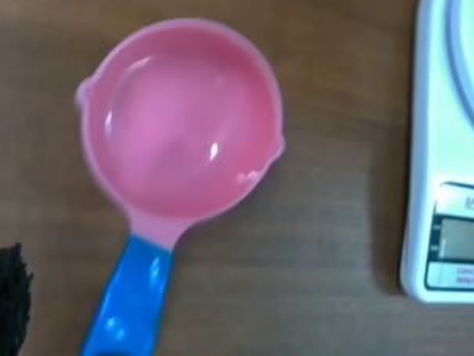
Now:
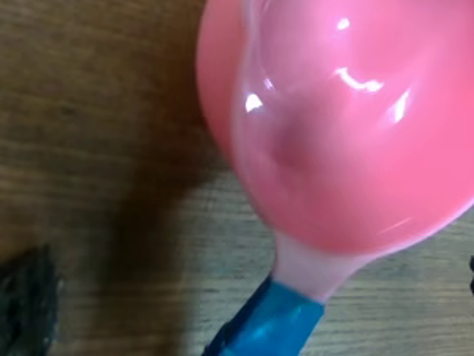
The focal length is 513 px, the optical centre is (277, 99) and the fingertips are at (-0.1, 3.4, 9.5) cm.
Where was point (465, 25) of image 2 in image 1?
[246, 102]
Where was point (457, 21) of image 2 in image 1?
[240, 100]
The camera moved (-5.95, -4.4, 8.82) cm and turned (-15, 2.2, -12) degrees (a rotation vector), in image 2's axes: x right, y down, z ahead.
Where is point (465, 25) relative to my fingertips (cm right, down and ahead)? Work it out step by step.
In image 1: (246, 102)
Lens distortion: small
With the camera's turn undone = (246, 102) rotated by (15, -2.2, 12) degrees = (239, -43)
Parallax in x = 239 − 465 = -226 px
Pixels from centre = 239 − 277 = -38 px
Depth = (focal length × move right − pixels from centre × move ahead) / parallax = (513 × (-5.95) − (-38) × 8.82) / (-226) = (-3052.35 − (-335.16)) / (-226) = -2717.19 / (-226) = 12.0 cm
Right of the camera = (x − centre x) × depth / focal length = (465 − 277) × 12.0 / 513 = 4.4 cm
Down from the camera = (y − centre y) × depth / focal length = (25 − 99) × 12.0 / 513 = -1.7 cm
Offset = (right, down, depth) − fingertips = (4.4, -1.7, 12.0) − (-0.1, 3.4, 9.5) = (4.5, -5.1, 2.5) cm
Is that point where the fingertips would close? no
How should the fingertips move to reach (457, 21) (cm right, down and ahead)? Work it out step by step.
In image 1: (240, 100)
Lens distortion: small
With the camera's turn undone = (240, 100) rotated by (15, -2.2, 12) degrees = (234, -47)
Parallax in x = 234 − 457 = -223 px
Pixels from centre = 234 − 277 = -43 px
Depth = (focal length × move right − pixels from centre × move ahead) / parallax = (513 × (-5.95) − (-43) × 8.82) / (-223) = (-3052.35 − (-379.26)) / (-223) = -2673.09 / (-223) = 12.0 cm
Right of the camera = (x − centre x) × depth / focal length = (457 − 277) × 12.0 / 513 = 4.2 cm
Down from the camera = (y − centre y) × depth / focal length = (21 − 99) × 12.0 / 513 = -1.8 cm
Offset = (right, down, depth) − fingertips = (4.2, -1.8, 12.0) − (-0.1, 3.4, 9.5) = (4.3, -5.2, 2.5) cm
Is that point where the fingertips would close? no
